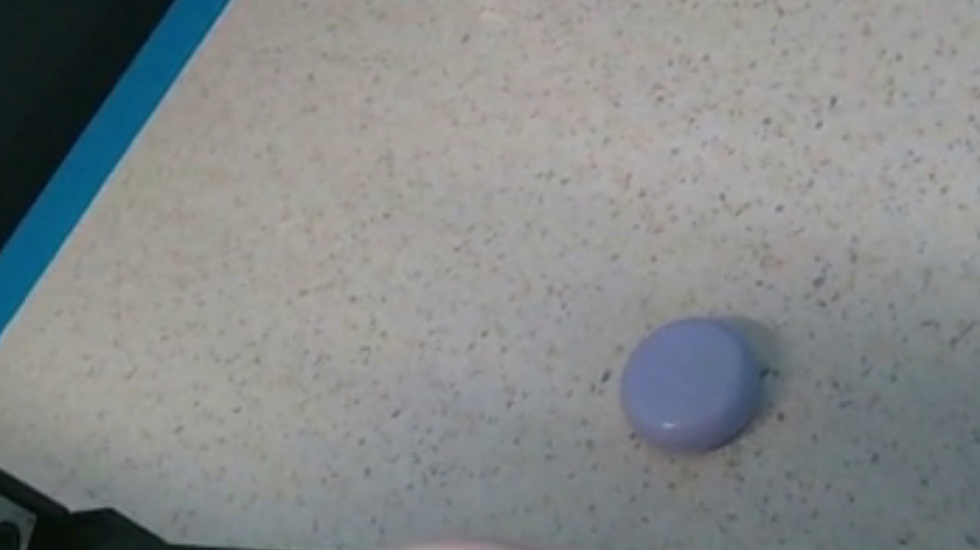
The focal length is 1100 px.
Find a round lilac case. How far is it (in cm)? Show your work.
Pixel: (694, 383)
Edge pixels: (623, 409), (759, 364)
Size in the image = sqrt((759 - 623)^2 + (409 - 364)^2) = 143 px
Physical size ≈ 4.9 cm
Distance from the camera = focal length * physical size / size in the image = 1100 * 4.9 / 143 = 37.7 cm
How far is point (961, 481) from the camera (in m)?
0.336
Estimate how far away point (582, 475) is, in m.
0.401
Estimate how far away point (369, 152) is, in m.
0.558
